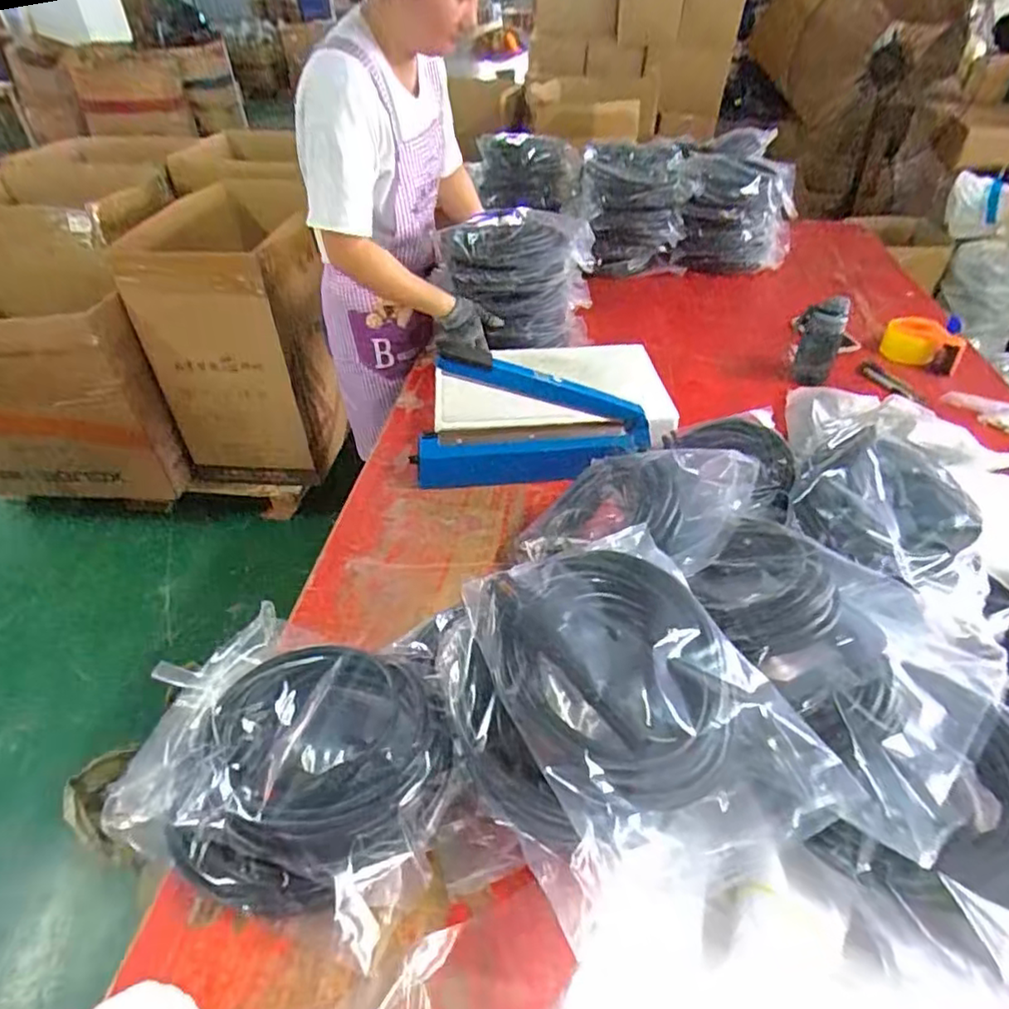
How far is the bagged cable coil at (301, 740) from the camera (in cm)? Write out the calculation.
Opposite edges: (151, 675), (445, 793)
Real span ≈ 33.3 cm
Span in the image = √((445 - 151)² + (793 - 675)²) = 317 px
Focal length ≈ 640 px
Distance = focal length × real span / span in the image = 640 × 33.3 / 317 = 67.2 cm
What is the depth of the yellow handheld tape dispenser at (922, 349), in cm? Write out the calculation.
Opposite edges: (882, 334), (964, 353)
Real span ≈ 17.8 cm
Span in the image = √((964 - 882)² + (353 - 334)²) = 84 px
Distance = focal length × real span / span in the image = 640 × 17.8 / 84 = 135.6 cm
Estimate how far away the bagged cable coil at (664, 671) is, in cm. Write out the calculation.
Opposite edges: (522, 563), (761, 844)
Real span ≈ 35.9 cm
Span in the image = √((761 - 522)² + (844 - 563)²) = 369 px
Distance = focal length × real span / span in the image = 640 × 35.9 / 369 = 62.3 cm
